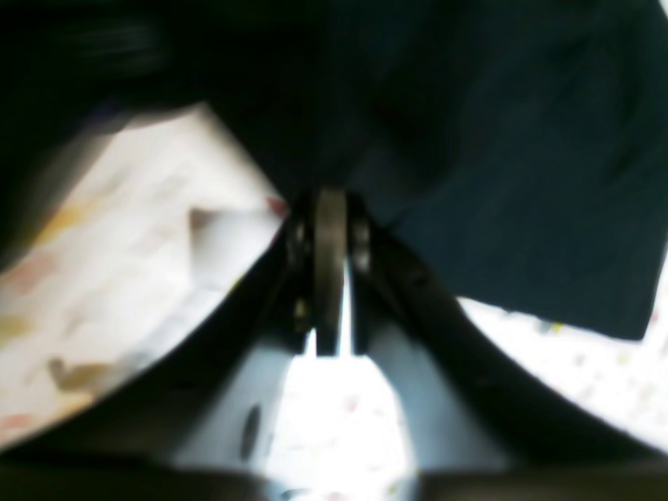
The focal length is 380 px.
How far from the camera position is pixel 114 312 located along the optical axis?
15.8 cm

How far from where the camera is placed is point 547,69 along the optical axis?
16.6 centimetres

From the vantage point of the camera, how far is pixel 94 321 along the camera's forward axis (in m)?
0.157

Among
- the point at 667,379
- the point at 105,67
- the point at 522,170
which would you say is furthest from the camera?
the point at 667,379

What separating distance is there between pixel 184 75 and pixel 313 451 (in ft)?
0.600

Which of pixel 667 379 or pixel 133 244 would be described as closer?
pixel 133 244

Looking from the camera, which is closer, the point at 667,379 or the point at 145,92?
the point at 145,92

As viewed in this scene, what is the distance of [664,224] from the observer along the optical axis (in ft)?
0.671

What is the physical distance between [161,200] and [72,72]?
0.169 feet

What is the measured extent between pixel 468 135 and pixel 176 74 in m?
0.120

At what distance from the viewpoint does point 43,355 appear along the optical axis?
156 mm

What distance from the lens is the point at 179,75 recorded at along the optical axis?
140 mm

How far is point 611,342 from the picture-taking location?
8.62 inches

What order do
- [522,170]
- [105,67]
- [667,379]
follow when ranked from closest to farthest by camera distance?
[105,67], [522,170], [667,379]

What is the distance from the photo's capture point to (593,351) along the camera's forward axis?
219 millimetres

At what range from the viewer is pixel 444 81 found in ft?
0.517

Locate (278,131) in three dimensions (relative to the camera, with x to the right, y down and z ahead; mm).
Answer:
(-22, -47, 152)

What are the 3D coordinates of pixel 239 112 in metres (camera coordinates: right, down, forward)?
(-0.037, -0.053, 0.148)

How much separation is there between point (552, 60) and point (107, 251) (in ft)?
0.668

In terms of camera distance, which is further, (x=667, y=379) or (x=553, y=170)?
(x=667, y=379)

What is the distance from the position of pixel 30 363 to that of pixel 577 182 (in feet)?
0.839

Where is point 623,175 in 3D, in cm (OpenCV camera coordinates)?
(14.4, -3.7, 18.7)

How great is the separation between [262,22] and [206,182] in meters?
0.064
